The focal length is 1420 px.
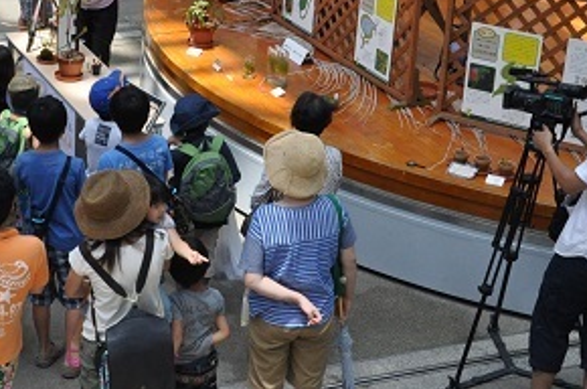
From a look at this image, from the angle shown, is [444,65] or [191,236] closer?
[191,236]

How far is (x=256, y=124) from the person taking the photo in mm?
8488

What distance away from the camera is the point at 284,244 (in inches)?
233

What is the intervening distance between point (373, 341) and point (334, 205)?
1.77 m

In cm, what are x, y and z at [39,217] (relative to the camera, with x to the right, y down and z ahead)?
(-118, 11, 654)

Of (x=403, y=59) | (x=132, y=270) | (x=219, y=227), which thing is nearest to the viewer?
(x=132, y=270)

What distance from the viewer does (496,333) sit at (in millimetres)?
7562

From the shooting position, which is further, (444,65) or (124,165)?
(444,65)

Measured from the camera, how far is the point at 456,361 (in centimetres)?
752

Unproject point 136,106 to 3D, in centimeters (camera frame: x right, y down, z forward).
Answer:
(-72, -40, 647)

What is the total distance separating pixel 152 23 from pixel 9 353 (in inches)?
179

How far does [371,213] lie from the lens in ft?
26.5

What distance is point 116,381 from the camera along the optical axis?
561 cm

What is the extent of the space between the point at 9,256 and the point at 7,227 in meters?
0.17

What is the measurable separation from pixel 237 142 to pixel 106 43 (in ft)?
5.23

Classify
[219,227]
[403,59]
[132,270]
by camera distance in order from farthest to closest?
1. [403,59]
2. [219,227]
3. [132,270]

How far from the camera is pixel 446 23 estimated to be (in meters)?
8.08

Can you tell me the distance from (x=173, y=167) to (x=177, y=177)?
71 millimetres

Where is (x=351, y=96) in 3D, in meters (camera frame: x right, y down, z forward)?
(0.35, -0.61, 8.81)

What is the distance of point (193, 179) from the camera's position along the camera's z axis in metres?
6.80

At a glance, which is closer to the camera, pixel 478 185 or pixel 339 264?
pixel 339 264

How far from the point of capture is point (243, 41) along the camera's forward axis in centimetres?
969

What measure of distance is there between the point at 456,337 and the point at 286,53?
2333 millimetres
